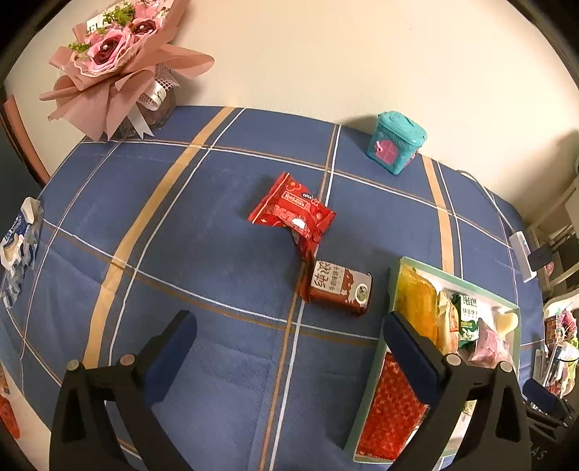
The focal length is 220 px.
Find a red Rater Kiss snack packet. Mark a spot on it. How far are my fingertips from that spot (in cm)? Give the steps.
Where the fingertips would meet: pixel (288, 306), depth ≈ 13.1 cm
Red Rater Kiss snack packet: pixel (290, 205), depth ≈ 23.2 cm
Ahead = object depth - fingertip depth = 23.2 - 13.1 = 10.1 cm
Right of the fingertips ≈ 0.2 cm
Down from the fingertips ≈ -8.0 cm
Distance = √(ahead² + right² + down²) = √(10.1² + 0.2² + (-8.0)²) = 12.9 cm
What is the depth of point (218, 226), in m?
0.263
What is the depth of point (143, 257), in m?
0.233
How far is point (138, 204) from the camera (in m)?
0.268
